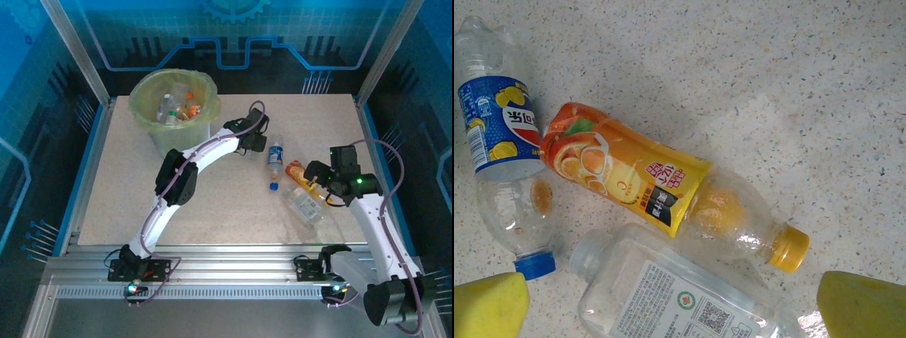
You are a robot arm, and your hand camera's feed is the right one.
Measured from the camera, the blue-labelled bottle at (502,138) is 23 cm away.
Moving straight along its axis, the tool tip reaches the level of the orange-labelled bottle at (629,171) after 12 cm.
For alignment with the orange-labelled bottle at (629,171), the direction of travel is left.
